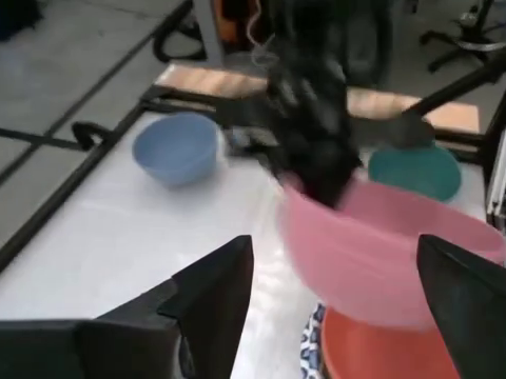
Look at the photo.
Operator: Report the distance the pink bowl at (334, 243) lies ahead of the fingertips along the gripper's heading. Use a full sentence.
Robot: To be level with the pink bowl at (334, 243), the gripper must still advance 75 mm.
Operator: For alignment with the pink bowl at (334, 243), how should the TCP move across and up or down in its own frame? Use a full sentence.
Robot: The in-plane displacement from the gripper axis to the pink bowl at (334, 243) amounts to 7 mm right and 38 mm down.
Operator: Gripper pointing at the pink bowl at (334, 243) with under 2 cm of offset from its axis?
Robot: no
